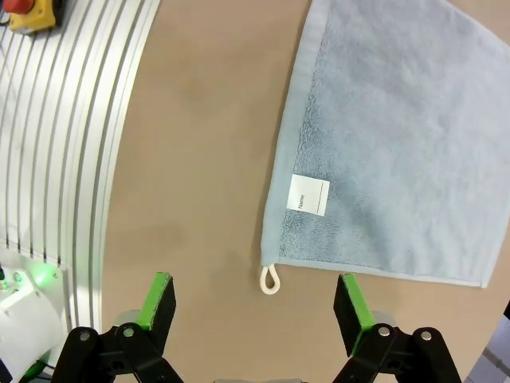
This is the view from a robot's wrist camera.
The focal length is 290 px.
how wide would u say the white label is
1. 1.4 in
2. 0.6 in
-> 1
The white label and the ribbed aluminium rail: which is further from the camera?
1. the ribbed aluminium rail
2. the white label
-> 1
